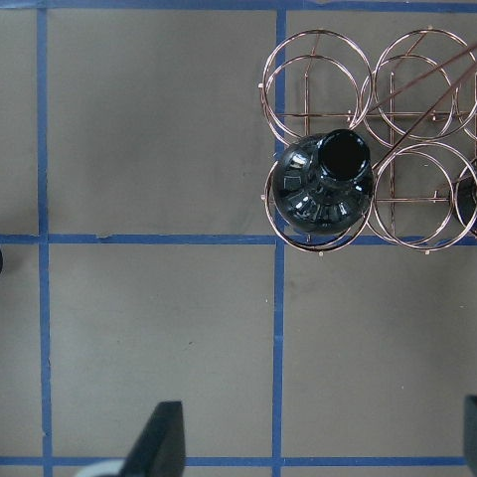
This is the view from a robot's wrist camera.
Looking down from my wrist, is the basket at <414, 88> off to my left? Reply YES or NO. NO
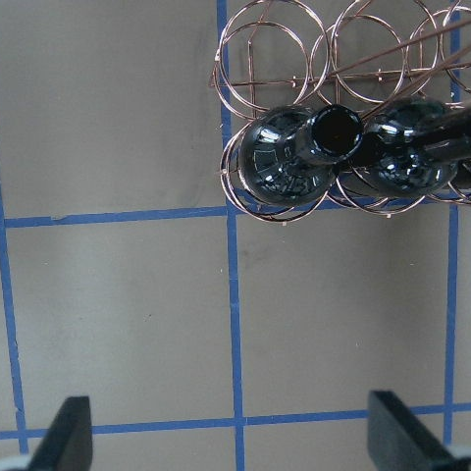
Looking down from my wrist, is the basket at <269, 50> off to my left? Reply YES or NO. NO
